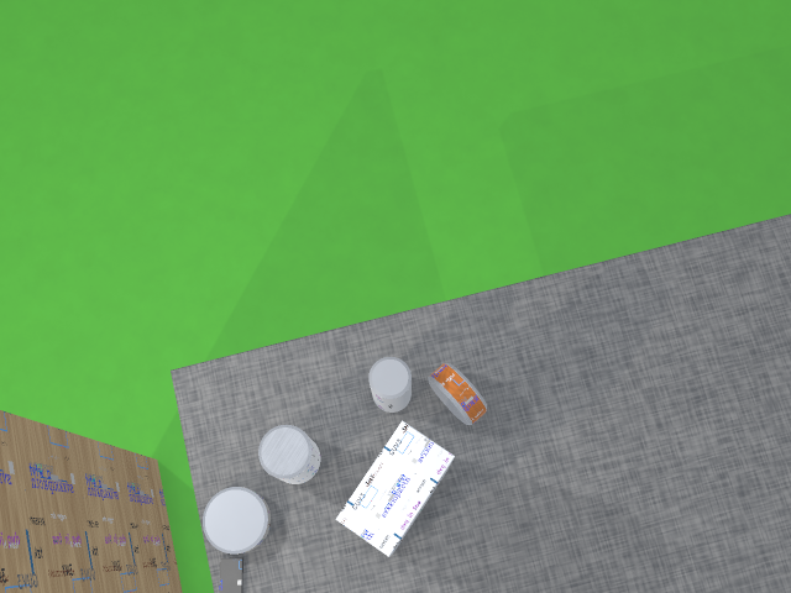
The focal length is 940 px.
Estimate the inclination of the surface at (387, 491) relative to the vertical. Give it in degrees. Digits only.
90
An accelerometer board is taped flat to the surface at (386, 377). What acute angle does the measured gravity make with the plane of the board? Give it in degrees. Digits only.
90
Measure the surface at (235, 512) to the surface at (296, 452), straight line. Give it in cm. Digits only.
14
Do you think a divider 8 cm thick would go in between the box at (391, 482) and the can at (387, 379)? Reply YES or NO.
NO.
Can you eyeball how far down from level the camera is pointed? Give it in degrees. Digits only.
75
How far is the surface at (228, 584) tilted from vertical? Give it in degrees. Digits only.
90
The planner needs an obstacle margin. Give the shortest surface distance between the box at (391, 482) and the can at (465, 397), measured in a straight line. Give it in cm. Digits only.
6
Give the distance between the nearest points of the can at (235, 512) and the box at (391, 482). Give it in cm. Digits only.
10
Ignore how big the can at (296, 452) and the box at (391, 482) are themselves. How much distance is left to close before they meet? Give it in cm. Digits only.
7
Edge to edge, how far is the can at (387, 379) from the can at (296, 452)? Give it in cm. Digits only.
10
